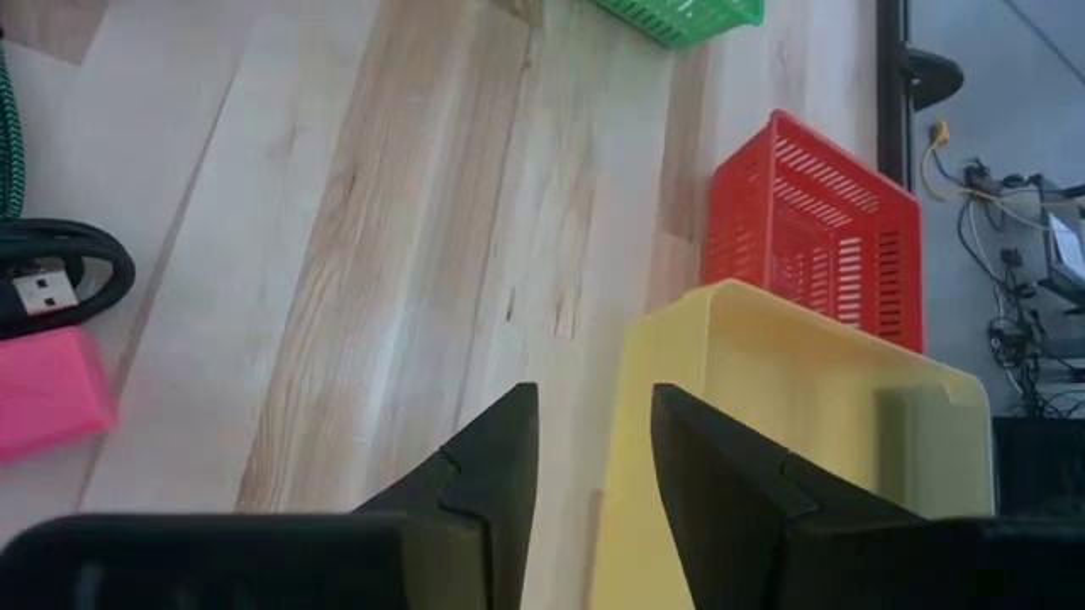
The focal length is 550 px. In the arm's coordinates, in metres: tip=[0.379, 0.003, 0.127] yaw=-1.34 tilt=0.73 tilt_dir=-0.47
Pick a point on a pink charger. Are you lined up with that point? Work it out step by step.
Pink charger: at (58, 399)
Where the gripper would land if it went straight down: (398, 403)
Gap right in the picture ≈ -0.106 m
Gap up in the picture ≈ 0.000 m
Picture right, in the arm's axes = (cos(yaw), sin(yaw)) = (cos(-1.34), sin(-1.34)) = (0.229, -0.973)
Picture up, in the arm's axes = (-sin(yaw), cos(yaw)) = (0.973, 0.229)
Move = gap right × picture right + gap up × picture up = -0.106 × (0.229, -0.973) + 0.000 × (0.973, 0.229) = (-0.024, 0.103) m
New position = tip + move = (0.379, 0.003) + (-0.024, 0.103) = (0.355, 0.106) m
Distance to move = √((-0.024)² + 0.103²) = 0.106 m
Lined up (within 0.02 m)? 0.106 ≥ 0.02, so no
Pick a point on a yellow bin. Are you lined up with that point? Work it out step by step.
Yellow bin: at (868, 407)
Where the gripper would land if it went straight down: (398, 403)
Gap right in the picture ≈ 0.334 m
Gap up in the picture ≈ -0.001 m
Picture right, in the arm's axes = (cos(yaw), sin(yaw)) = (cos(-1.34), sin(-1.34)) = (0.229, -0.973)
Picture up, in the arm's axes = (-sin(yaw), cos(yaw)) = (0.973, 0.229)
Move = gap right × picture right + gap up × picture up = 0.334 × (0.229, -0.973) + (-0.001) × (0.973, 0.229) = (0.076, -0.325) m
New position = tip + move = (0.379, 0.003) + (0.076, -0.325) = (0.455, -0.322) m
Distance to move = √(0.076² + (-0.325)²) = 0.334 m
Lined up (within 0.02 m)? 0.334 ≥ 0.02, so no
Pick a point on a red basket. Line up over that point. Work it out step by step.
Red basket: at (811, 217)
Where the gripper would land if it went straight down: (398, 403)
Gap right in the picture ≈ 0.278 m
Gap up in the picture ≈ 0.129 m
Picture right, in the arm's axes = (cos(yaw), sin(yaw)) = (cos(-1.34), sin(-1.34)) = (0.229, -0.973)
Picture up, in the arm's axes = (-sin(yaw), cos(yaw)) = (0.973, 0.229)
Move = gap right × picture right + gap up × picture up = 0.278 × (0.229, -0.973) + 0.129 × (0.973, 0.229) = (0.189, -0.241) m
New position = tip + move = (0.379, 0.003) + (0.189, -0.241) = (0.568, -0.238) m
Distance to move = √(0.189² + (-0.241)²) = 0.306 m
Already lined up (within 0.02 m)? 0.306 ≥ 0.02, so no
